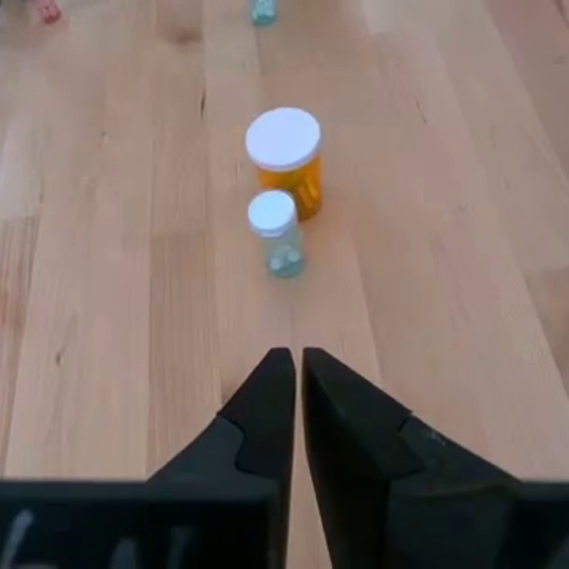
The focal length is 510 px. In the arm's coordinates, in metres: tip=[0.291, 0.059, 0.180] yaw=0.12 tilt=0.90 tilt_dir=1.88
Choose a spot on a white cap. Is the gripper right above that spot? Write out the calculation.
White cap: at (283, 133)
Spot straight below the gripper: (346, 489)
Offset right in the picture ≈ -0.015 m
Offset up in the picture ≈ 0.190 m
Picture right, in the arm's axes = (cos(yaw), sin(yaw)) = (cos(0.12), sin(0.12)) = (0.993, 0.120)
Picture up, in the arm's axes = (-sin(yaw), cos(yaw)) = (-0.120, 0.993)
Move = offset right × picture right + offset up × picture up = -0.015 × (0.993, 0.120) + 0.190 × (-0.120, 0.993) = (-0.038, 0.187) m
Target = tip + move = (0.291, 0.059) + (-0.038, 0.187) = (0.253, 0.246) m
Distance to move = √((-0.038)² + 0.187²) = 0.191 m
Lined up (within 0.02 m)? 0.191 ≥ 0.02, so no
